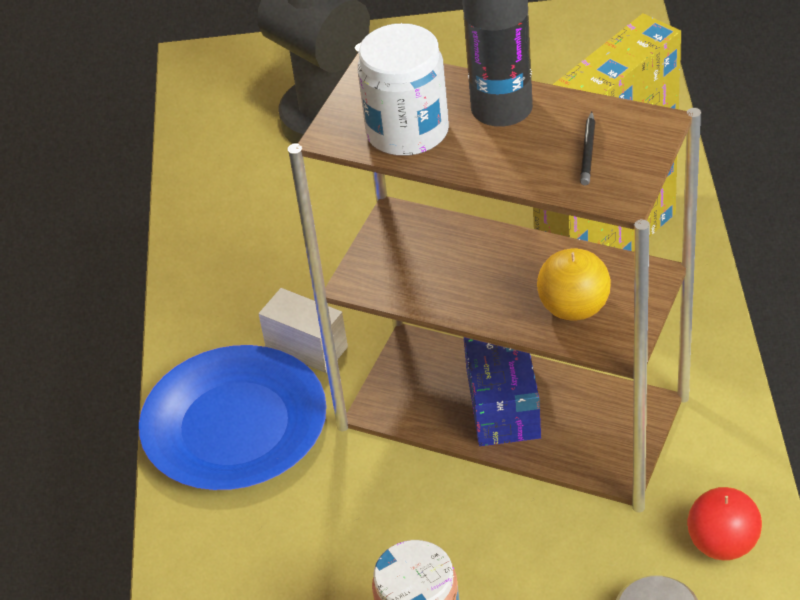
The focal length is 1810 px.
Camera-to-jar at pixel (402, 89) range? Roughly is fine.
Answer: Approx. 1.6m
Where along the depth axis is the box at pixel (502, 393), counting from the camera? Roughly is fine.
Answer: Approx. 1.9m
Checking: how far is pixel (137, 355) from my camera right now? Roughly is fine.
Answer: Approx. 3.1m
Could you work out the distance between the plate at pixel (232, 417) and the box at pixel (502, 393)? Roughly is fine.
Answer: Approx. 0.3m
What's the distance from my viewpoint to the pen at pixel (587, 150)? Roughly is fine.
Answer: Approx. 1.7m
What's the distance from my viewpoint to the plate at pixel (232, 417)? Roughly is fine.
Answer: Approx. 2.0m
